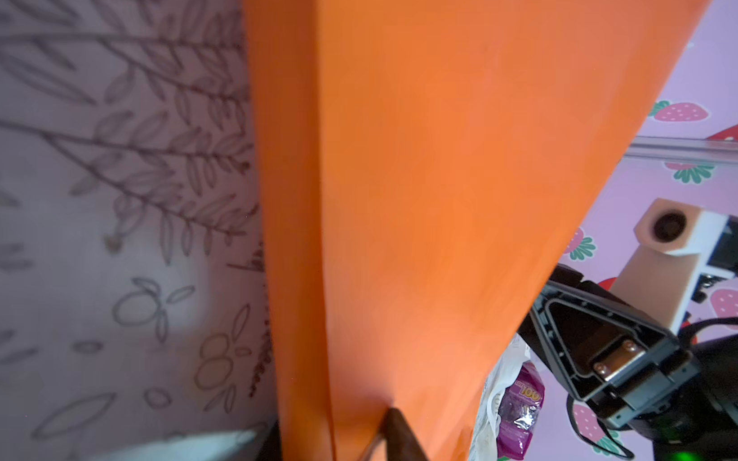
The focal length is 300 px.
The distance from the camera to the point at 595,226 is 27 inches.
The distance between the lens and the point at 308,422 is 3 inches.
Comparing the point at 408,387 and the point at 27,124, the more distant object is the point at 408,387.
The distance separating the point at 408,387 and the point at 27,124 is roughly 4 inches.
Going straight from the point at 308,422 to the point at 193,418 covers 1 inch.
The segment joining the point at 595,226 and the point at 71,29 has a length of 33 inches.
